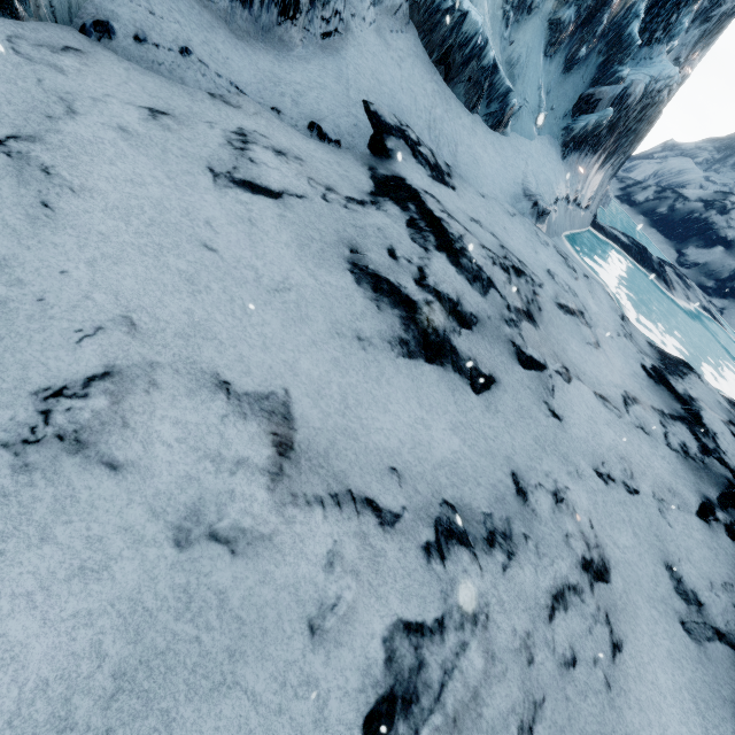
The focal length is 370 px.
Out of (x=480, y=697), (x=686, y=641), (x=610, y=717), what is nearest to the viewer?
(x=480, y=697)

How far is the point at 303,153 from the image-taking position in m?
6.34

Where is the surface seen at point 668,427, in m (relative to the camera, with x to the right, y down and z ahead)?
(6.48, 1.30, 7.90)

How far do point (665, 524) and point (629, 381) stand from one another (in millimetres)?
3845

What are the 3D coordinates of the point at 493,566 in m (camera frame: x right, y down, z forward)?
(1.23, 1.95, 3.60)

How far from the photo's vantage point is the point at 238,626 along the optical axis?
2.34 m

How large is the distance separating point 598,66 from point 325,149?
545 inches

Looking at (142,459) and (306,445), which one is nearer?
(142,459)

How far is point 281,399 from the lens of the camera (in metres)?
3.52

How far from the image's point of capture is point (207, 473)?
2.73 m

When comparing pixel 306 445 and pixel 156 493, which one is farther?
pixel 306 445

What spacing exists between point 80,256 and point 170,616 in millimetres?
3016

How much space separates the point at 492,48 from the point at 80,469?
13.1 m

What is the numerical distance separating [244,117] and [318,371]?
4.76m

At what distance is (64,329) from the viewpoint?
283 cm

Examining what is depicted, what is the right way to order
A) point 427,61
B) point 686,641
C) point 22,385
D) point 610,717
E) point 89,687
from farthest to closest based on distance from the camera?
1. point 427,61
2. point 686,641
3. point 610,717
4. point 22,385
5. point 89,687

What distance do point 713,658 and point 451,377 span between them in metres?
4.93

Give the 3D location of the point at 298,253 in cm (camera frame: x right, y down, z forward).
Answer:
(-91, -150, 482)

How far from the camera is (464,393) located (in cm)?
512

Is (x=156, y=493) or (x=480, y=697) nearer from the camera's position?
(x=156, y=493)

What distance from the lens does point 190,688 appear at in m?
2.08

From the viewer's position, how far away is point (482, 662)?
9.68 ft

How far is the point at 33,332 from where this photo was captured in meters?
2.70
